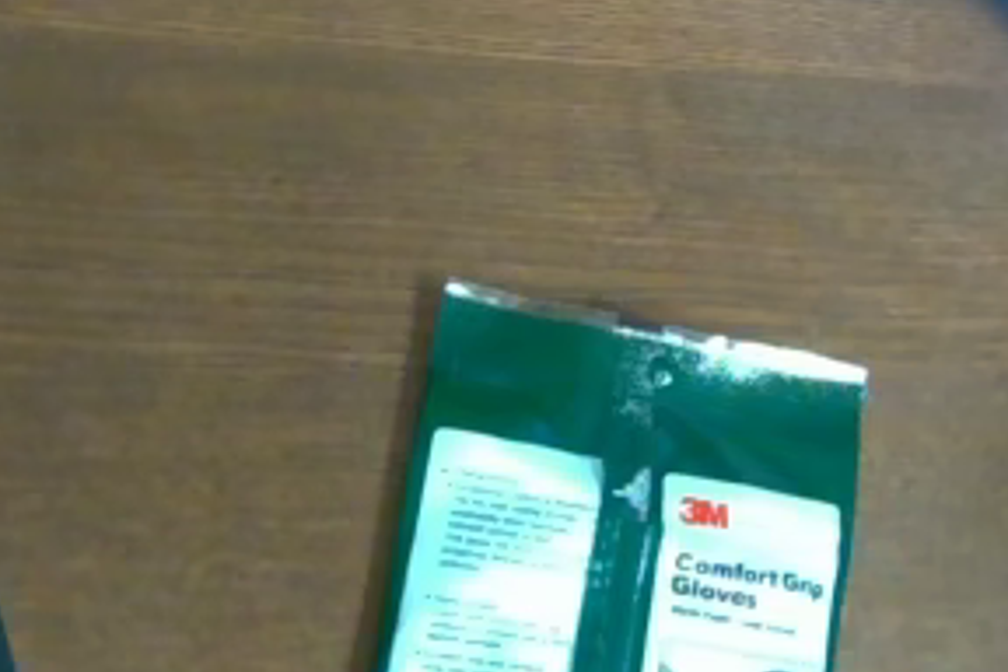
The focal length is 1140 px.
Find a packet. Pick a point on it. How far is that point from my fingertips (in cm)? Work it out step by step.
Where the fingertips would meet: at (567, 632), depth ≈ 9.5 cm
Packet: at (624, 540), depth ≈ 34.0 cm
Forward = object depth − fingertip depth = 34.0 − 9.5 = 24.5 cm
Right of the fingertips ≈ 1.5 cm
Down from the fingertips ≈ 5.9 cm
Straight-line distance = √(forward² + right² + down²) = √(24.5² + 1.5² + 5.9²) = 25.2 cm
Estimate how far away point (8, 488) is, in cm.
31.5
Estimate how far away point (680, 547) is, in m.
0.345
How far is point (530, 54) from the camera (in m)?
0.380
